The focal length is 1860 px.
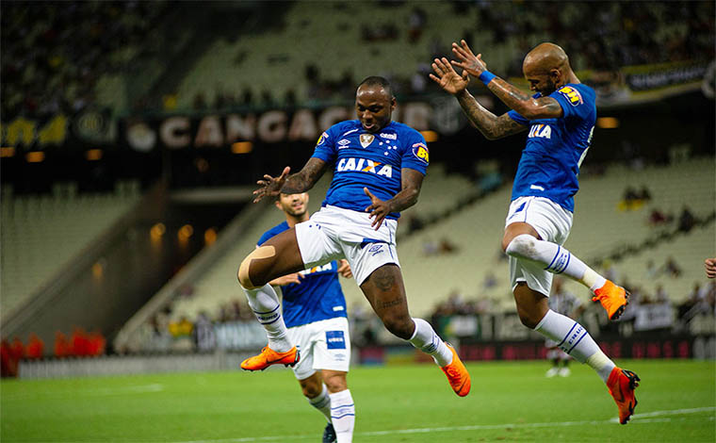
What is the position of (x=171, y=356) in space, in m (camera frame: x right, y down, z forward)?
(-5.67, 4.12, 56.56)

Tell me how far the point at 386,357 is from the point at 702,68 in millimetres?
12639

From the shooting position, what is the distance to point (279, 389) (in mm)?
37937

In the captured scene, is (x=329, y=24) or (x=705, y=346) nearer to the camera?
(x=705, y=346)

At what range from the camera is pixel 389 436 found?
1997 cm

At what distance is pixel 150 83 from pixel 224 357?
2183 centimetres

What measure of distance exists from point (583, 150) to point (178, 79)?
6243 cm

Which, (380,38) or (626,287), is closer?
(626,287)

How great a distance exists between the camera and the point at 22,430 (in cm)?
2377

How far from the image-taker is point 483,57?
66.7 metres

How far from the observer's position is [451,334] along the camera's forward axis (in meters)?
53.1

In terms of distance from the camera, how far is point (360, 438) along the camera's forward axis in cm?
1989

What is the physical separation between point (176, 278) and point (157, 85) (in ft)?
29.8

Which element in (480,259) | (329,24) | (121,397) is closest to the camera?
(121,397)

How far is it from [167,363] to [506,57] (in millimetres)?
17445

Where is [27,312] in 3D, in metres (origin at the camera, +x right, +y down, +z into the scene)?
(-11.90, 3.28, 66.94)

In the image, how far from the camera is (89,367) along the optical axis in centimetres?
5637

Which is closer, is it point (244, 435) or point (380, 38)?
point (244, 435)

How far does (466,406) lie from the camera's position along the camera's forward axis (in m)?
27.2

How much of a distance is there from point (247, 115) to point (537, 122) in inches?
1997

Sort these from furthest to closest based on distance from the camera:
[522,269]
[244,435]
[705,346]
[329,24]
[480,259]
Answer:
[329,24] → [480,259] → [705,346] → [244,435] → [522,269]

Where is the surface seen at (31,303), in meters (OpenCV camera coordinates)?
(-11.85, 2.99, 67.44)

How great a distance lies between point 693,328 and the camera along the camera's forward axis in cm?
4753
